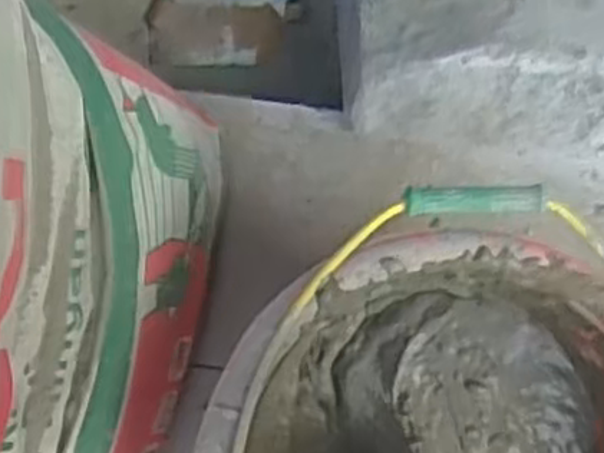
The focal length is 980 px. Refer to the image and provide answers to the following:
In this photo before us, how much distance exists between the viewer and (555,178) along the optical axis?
75.4 cm

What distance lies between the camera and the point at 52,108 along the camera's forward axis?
0.46 meters

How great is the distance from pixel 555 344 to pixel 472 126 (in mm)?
161

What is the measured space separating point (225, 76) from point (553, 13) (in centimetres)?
26.5

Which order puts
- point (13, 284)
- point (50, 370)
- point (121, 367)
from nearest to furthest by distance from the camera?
point (13, 284), point (50, 370), point (121, 367)

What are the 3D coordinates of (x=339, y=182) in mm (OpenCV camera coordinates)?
(27, -32, 725)

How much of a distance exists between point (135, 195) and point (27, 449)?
150 mm

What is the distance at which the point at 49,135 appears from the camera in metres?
0.45

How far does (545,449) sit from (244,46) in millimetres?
391

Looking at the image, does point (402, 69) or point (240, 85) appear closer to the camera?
point (402, 69)

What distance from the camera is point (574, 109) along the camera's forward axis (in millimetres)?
698

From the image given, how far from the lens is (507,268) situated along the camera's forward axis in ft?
1.80

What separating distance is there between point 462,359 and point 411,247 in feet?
0.40

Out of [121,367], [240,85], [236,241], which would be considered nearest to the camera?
[121,367]

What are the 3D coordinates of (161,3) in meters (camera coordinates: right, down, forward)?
(-0.113, -0.179, 0.792)

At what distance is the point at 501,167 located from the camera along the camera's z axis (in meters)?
0.75

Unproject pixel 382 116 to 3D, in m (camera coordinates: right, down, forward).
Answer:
(0.055, -0.075, 0.682)

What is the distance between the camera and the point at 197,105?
68.3 centimetres

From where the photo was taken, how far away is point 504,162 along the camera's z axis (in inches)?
29.39

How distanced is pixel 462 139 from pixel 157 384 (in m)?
0.28

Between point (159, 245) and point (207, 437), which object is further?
point (159, 245)

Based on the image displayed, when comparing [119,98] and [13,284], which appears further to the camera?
[119,98]

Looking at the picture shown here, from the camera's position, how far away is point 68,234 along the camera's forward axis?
1.605 feet
